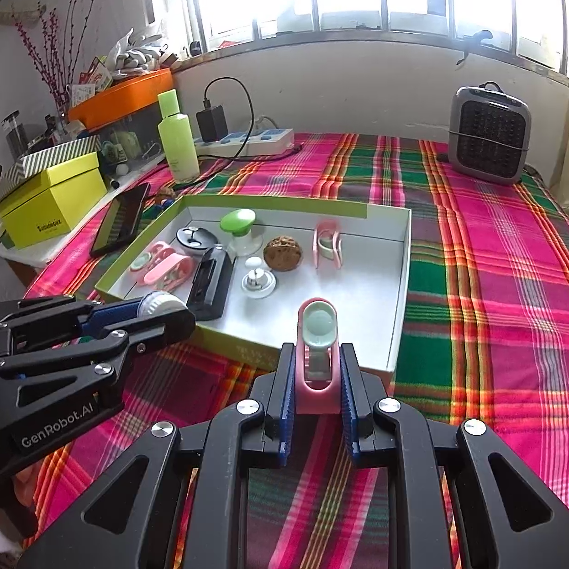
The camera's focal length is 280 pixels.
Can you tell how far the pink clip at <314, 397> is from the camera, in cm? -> The camera is 10.2 cm from the pink clip at <314, 397>.
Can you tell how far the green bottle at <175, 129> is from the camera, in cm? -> The camera is 33.6 cm from the green bottle at <175, 129>.
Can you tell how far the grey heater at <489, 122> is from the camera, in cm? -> The camera is 27.0 cm from the grey heater at <489, 122>.
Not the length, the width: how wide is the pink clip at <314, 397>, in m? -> Roughly 0.017 m.
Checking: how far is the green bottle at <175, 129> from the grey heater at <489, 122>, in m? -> 0.441 m or so.
